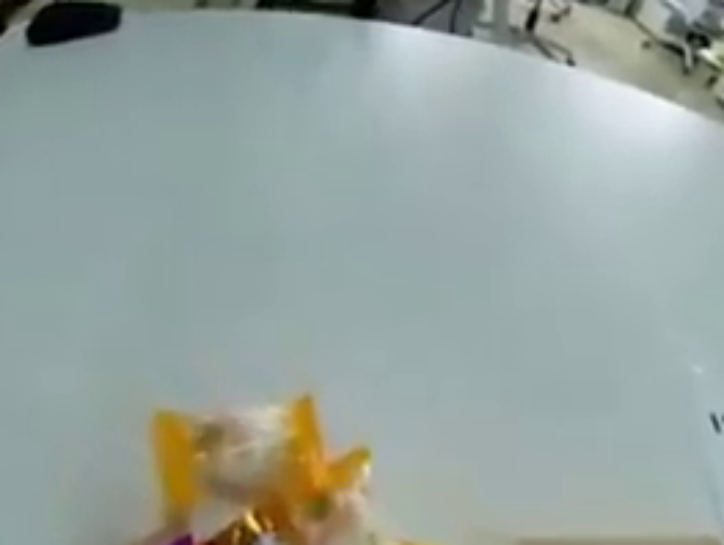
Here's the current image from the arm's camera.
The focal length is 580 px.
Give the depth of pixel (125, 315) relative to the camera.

0.282 meters

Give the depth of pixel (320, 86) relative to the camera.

0.483 meters

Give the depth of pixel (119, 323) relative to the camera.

0.279 meters

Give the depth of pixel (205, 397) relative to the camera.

0.256 meters

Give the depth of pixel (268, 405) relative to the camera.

0.258 meters

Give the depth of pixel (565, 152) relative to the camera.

0.485 meters

